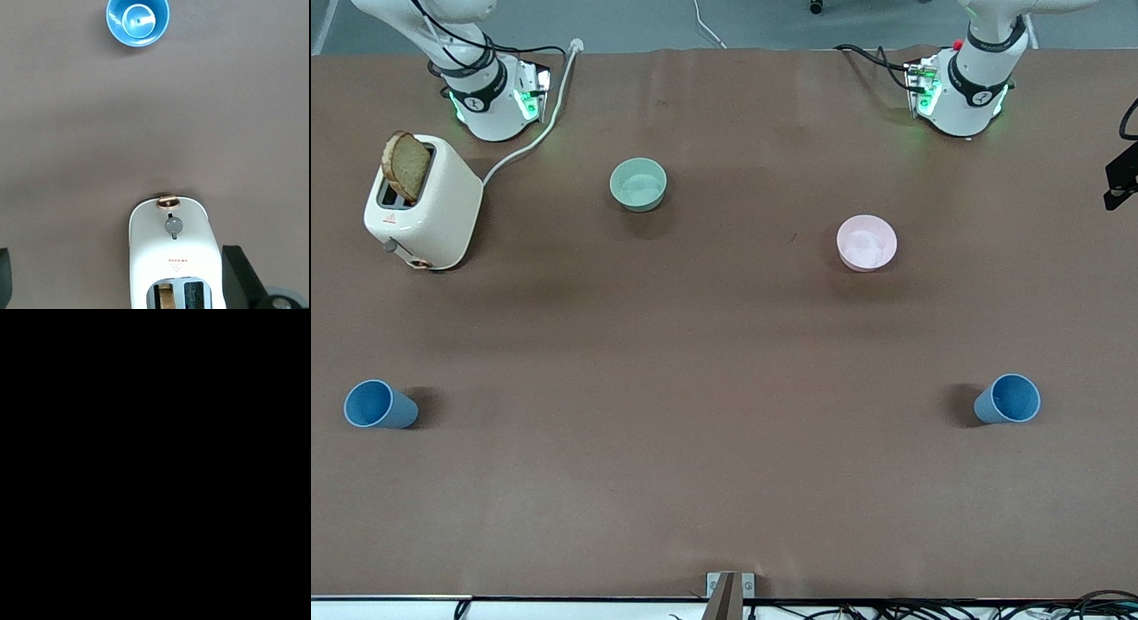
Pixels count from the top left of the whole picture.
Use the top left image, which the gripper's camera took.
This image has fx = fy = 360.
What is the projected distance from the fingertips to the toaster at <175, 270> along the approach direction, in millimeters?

~296 mm

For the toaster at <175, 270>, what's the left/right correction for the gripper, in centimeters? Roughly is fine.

6 cm to the right

